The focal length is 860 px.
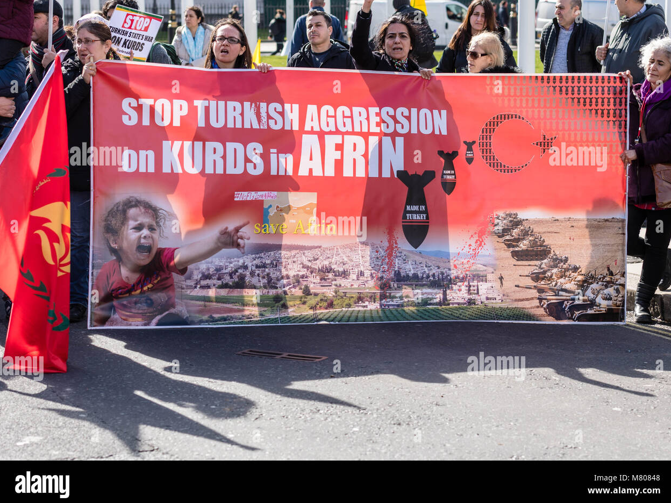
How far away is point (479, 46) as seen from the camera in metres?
6.73

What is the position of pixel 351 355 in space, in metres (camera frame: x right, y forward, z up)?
(0.10, 5.59, -0.68)

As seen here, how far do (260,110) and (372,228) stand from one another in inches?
46.6

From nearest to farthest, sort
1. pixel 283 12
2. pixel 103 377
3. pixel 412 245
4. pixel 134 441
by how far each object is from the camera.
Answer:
pixel 134 441 < pixel 103 377 < pixel 412 245 < pixel 283 12

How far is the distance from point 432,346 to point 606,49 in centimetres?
357

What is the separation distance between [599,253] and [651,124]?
3.48 feet

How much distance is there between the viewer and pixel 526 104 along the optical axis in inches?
252

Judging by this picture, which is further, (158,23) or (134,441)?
(158,23)

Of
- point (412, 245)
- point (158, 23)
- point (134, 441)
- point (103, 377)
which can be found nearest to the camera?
point (134, 441)

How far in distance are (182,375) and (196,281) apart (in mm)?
1137

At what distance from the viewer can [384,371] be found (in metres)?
5.23

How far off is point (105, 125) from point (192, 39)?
6427 millimetres

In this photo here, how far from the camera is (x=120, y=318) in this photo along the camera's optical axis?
600 cm

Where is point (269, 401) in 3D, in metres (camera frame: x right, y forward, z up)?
(-0.35, 4.62, -0.81)

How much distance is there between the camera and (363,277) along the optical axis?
6.30 metres

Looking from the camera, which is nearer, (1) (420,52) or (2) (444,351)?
(2) (444,351)

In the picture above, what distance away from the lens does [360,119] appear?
633 centimetres

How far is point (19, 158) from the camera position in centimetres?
532

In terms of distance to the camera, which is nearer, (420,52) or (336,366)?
(336,366)

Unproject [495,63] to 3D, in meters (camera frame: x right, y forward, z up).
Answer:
(1.26, 6.75, 1.48)

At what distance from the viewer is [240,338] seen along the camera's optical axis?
6005 millimetres

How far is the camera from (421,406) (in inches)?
180

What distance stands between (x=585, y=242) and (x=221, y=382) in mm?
3053
